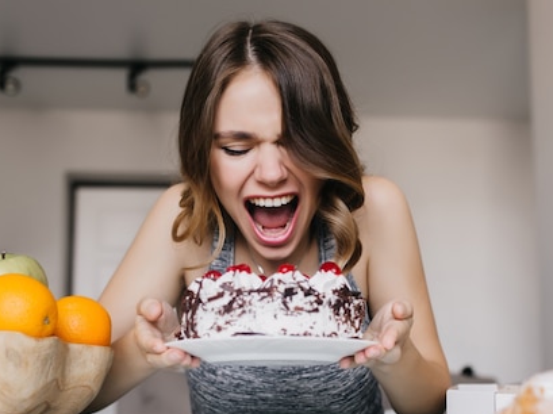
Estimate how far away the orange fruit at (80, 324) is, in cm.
91.9
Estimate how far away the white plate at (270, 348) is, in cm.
84.5
